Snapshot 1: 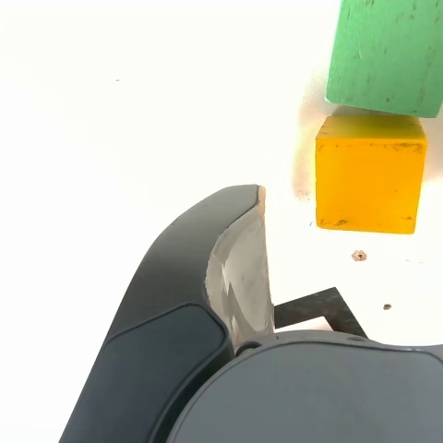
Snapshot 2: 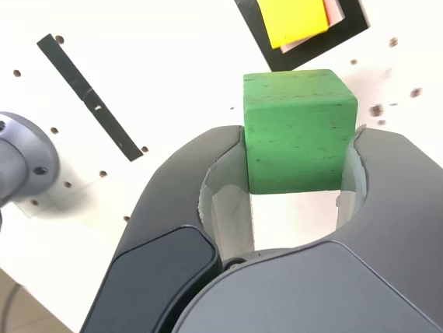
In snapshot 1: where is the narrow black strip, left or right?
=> Right
